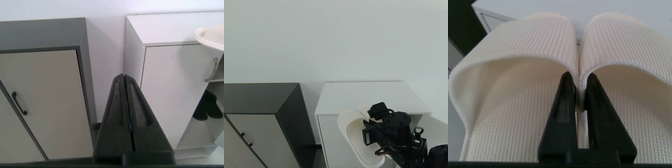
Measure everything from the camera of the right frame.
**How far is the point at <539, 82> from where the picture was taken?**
~17.5 cm.

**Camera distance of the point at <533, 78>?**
~17.5 cm.

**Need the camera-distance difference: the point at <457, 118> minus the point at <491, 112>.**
~79.4 cm.

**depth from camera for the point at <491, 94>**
~16.9 cm.

